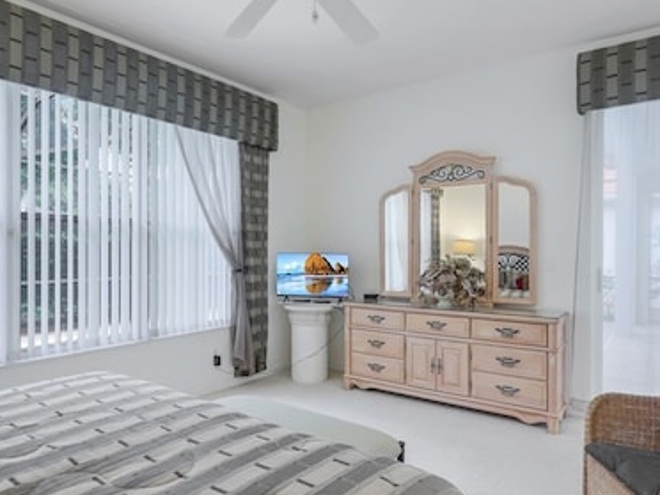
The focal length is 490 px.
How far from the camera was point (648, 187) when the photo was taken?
11.0 ft

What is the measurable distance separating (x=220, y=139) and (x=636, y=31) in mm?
3128

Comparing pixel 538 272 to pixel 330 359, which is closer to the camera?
pixel 538 272

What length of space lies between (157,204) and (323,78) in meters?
1.74

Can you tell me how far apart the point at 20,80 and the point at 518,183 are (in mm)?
3464

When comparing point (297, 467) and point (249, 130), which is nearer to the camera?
point (297, 467)

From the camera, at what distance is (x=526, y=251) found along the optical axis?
3.86m

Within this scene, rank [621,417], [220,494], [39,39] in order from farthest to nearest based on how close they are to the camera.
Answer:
[39,39], [621,417], [220,494]

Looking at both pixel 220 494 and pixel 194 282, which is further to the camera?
pixel 194 282

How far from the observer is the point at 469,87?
4.12 meters

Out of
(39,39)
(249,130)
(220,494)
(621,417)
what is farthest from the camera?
(249,130)

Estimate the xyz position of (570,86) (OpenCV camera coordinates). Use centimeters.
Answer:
(177, -119, 369)

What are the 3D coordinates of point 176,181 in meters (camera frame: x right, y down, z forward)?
(-1.23, -0.52, 3.90)

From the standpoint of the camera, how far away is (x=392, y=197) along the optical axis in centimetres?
455

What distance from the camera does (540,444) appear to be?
10.2 feet

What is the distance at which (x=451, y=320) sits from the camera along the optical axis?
3.76 metres

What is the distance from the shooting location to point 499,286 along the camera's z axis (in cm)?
395

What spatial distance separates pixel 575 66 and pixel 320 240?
8.76 feet

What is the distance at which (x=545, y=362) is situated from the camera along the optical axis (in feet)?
11.0

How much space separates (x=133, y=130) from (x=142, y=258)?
37.1 inches

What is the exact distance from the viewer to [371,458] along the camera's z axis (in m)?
1.41

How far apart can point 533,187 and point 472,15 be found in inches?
55.2

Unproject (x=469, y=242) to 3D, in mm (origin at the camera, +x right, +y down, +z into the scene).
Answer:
(1145, -41, 4096)
